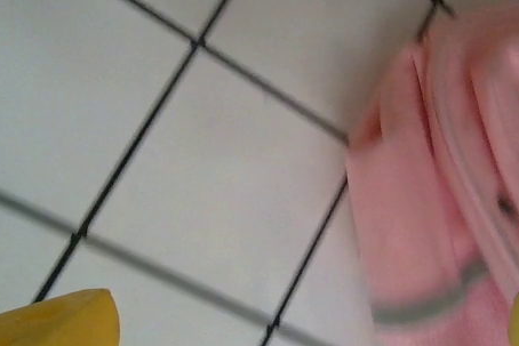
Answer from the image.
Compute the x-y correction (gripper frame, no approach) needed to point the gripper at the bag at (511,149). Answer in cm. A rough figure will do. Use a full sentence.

To line the gripper up with the bag at (511,149) in its own frame, it should move 10 centimetres right and 2 centimetres down.

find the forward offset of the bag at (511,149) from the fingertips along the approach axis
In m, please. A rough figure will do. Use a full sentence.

The forward offset of the bag at (511,149) from the gripper's fingertips along the approach axis is 0.12 metres.

